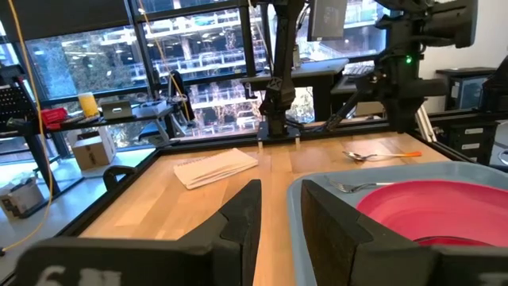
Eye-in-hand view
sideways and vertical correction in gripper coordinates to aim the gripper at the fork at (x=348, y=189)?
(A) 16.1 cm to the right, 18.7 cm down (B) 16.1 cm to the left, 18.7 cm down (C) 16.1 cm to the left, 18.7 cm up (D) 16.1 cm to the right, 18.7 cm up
A
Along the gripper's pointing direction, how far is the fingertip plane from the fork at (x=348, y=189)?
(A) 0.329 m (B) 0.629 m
A
